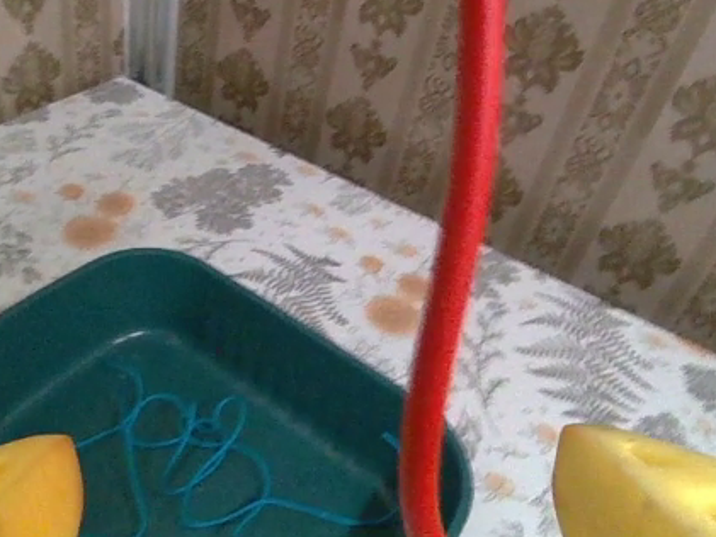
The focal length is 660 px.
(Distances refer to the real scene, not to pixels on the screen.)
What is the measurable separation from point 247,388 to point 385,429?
91 mm

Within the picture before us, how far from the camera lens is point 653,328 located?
549mm

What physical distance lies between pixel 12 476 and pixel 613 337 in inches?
20.18

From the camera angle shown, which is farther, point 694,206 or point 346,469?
point 694,206

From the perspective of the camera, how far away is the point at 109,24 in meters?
0.662

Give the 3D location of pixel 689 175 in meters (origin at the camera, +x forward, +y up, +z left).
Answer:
(0.540, 0.074, -0.261)

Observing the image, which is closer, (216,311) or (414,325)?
(216,311)

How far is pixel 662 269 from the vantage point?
1.934 ft

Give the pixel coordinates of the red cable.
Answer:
[477, 153]

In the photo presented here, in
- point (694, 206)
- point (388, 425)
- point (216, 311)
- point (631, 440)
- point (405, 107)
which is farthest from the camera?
point (405, 107)

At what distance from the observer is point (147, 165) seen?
0.572 meters

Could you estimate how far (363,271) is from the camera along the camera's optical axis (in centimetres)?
52.7

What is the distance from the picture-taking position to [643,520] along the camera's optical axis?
0.075m

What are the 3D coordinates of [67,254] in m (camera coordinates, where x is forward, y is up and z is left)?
(0.466, 0.010, 0.212)

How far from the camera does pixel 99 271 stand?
376mm

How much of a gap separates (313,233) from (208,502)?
25.5 cm

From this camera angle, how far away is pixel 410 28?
580 mm

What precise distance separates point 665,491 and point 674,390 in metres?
0.472
